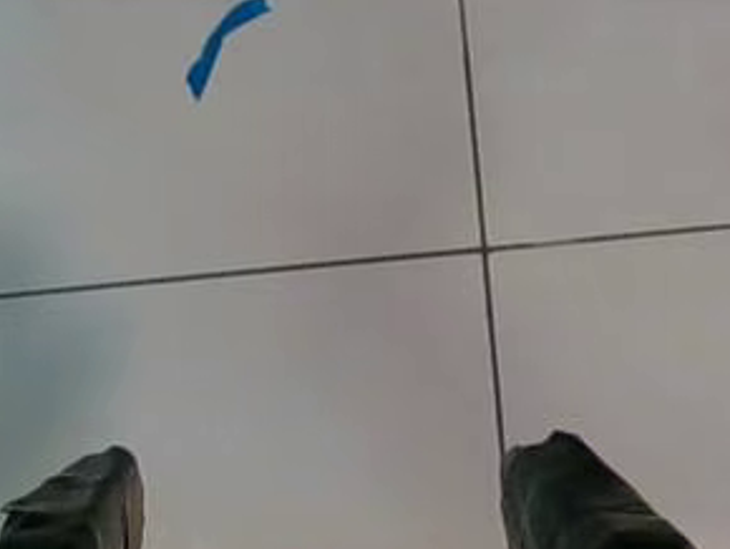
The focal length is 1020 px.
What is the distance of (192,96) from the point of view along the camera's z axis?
0.669m

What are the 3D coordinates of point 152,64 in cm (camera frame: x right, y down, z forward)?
(-14.1, -13.8, 67.5)

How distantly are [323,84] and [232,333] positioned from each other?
0.169 meters

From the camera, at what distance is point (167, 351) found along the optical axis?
640 mm

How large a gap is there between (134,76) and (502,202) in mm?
252

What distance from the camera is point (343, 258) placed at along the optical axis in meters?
0.645

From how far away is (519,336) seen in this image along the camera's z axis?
2.073ft

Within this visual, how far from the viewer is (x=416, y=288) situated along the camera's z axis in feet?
2.099

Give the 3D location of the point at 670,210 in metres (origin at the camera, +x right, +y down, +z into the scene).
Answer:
(0.179, -0.036, 0.642)

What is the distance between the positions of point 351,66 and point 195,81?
3.99 inches

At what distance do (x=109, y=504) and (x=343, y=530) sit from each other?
547 mm

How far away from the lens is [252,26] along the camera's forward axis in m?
0.675

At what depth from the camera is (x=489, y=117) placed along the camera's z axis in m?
0.657

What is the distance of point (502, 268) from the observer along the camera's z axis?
2.099 feet

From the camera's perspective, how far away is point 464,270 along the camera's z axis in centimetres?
64.0

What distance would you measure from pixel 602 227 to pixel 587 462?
55.7 centimetres

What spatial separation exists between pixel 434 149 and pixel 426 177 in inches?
0.71

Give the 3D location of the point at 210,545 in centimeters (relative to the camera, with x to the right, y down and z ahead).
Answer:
(-9.6, 17.0, 61.9)
